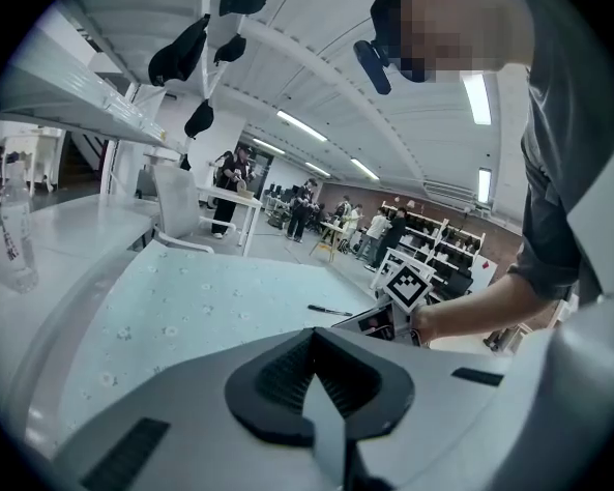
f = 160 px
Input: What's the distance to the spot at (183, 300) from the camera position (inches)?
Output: 10.3 inches
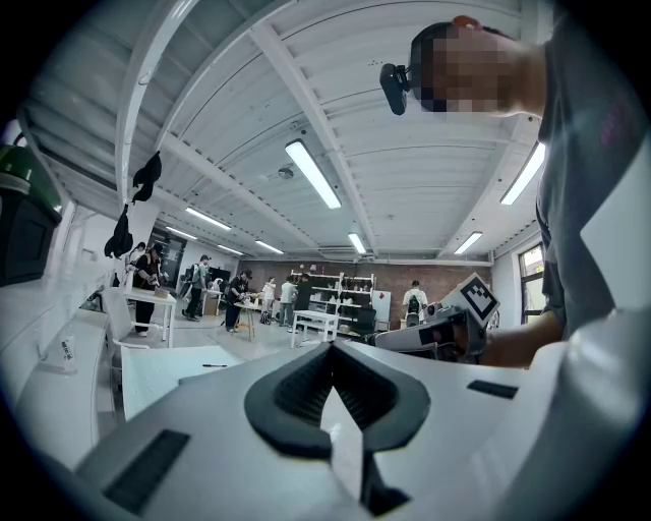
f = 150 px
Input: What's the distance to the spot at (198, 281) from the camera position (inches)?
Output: 128.3 inches
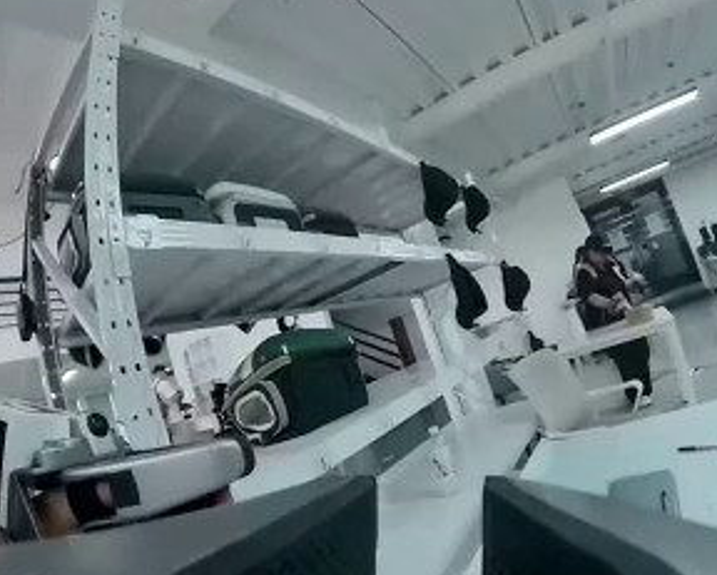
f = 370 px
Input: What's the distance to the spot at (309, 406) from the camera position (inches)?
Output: 33.0 inches
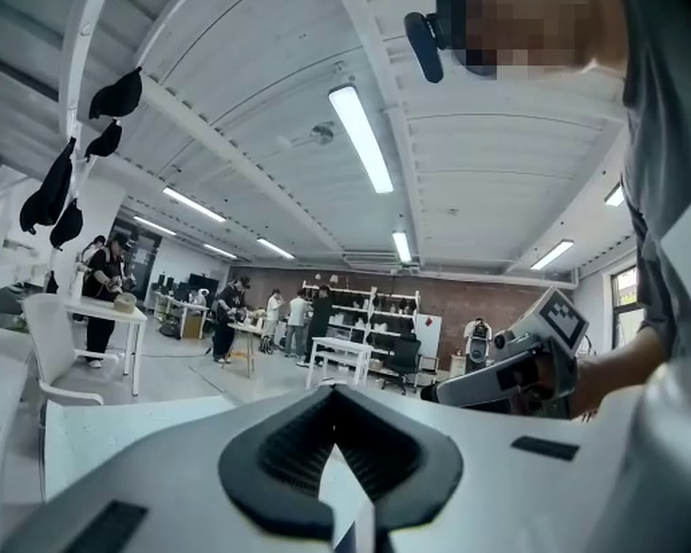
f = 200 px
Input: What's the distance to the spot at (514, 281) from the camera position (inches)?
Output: 156.7 inches
